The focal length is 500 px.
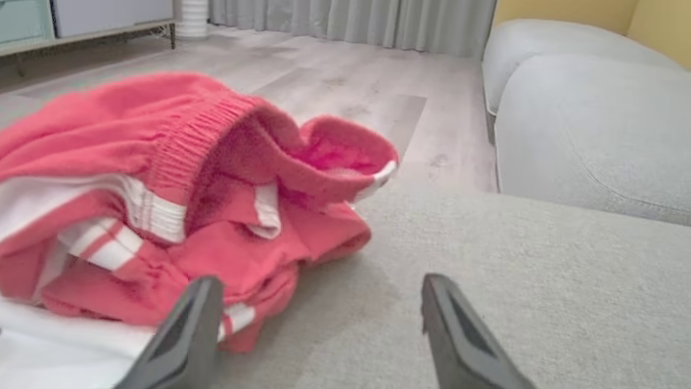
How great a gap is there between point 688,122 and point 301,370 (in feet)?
2.769

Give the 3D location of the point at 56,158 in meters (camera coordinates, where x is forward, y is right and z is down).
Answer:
(0.178, -0.105, -0.013)

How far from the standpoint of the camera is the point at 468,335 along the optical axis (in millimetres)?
89

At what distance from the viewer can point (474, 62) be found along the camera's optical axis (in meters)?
3.449

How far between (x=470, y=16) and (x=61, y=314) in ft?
12.277

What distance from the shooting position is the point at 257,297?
20.5 cm

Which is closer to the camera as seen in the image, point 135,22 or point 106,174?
point 106,174

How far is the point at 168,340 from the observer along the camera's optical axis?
0.083m

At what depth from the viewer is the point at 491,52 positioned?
2375mm

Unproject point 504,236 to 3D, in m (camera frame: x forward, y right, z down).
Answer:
(0.357, 0.112, 0.031)

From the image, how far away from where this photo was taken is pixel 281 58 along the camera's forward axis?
293.4cm

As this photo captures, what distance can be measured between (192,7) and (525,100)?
252.1 centimetres

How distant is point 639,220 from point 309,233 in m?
0.302

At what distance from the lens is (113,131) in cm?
18.9

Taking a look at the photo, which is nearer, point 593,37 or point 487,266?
point 487,266

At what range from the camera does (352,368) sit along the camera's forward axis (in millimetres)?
226

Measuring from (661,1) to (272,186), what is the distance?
2.505 m

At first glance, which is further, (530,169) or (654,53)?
(654,53)

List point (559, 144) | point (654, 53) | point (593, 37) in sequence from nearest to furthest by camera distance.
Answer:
point (559, 144) → point (654, 53) → point (593, 37)

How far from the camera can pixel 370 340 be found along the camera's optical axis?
0.244 metres

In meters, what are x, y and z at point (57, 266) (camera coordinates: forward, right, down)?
(0.196, -0.117, 0.029)

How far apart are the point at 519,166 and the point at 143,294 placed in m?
0.920

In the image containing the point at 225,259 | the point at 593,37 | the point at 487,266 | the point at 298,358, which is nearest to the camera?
the point at 225,259
